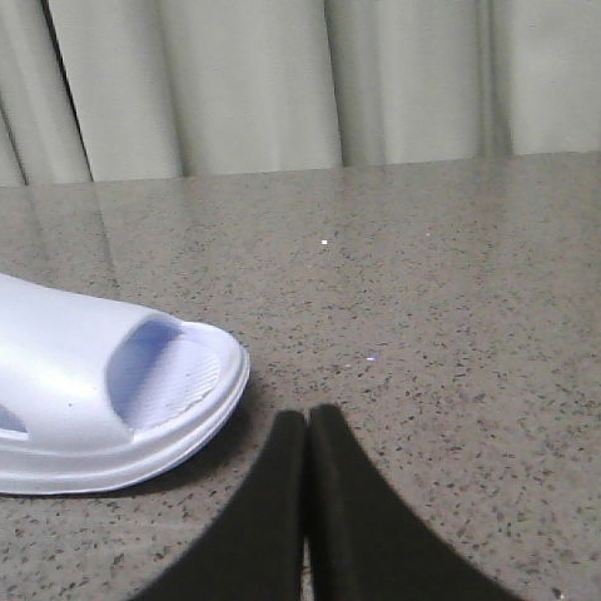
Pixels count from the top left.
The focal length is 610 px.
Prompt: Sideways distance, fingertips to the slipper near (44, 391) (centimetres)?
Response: Left by 9.4 cm.

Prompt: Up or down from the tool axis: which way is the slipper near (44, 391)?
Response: Down.

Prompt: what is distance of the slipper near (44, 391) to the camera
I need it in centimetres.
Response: 22.2 cm.

